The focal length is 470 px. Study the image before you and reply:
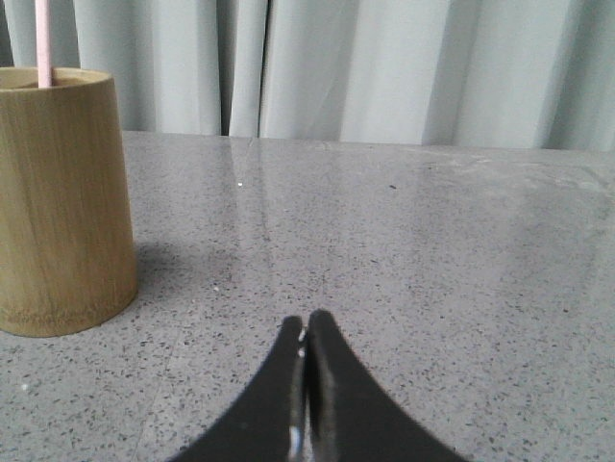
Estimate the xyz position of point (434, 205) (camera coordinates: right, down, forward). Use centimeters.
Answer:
(12.7, -1.4, 46.1)

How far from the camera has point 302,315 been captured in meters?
0.28

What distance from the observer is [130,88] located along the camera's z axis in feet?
2.20

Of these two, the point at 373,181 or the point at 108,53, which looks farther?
the point at 108,53

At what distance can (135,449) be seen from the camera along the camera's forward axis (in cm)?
19.3

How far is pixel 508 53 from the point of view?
655 millimetres

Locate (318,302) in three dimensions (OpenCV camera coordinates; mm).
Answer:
(9, 52, 296)

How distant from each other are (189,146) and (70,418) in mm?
439

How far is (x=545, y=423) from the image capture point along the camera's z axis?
0.708 feet

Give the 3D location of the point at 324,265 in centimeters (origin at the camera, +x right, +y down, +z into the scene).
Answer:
(1.4, 3.3, 34.0)

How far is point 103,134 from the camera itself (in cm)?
23.7

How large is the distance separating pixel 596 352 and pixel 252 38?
52.2 cm

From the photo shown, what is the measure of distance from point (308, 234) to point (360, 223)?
53mm

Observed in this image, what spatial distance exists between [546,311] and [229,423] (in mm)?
283

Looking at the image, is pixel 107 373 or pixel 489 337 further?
pixel 489 337

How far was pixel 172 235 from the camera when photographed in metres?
0.37

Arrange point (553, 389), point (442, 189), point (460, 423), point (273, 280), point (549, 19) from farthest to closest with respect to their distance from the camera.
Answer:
point (549, 19)
point (442, 189)
point (273, 280)
point (553, 389)
point (460, 423)

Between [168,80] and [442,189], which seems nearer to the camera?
[442,189]

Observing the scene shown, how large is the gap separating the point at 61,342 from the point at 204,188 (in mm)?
244

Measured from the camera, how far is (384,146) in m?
0.65

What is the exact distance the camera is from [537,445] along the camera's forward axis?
20.4 cm

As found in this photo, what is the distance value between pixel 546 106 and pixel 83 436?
0.68 meters

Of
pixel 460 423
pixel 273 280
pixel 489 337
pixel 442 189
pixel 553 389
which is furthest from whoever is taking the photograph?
pixel 442 189
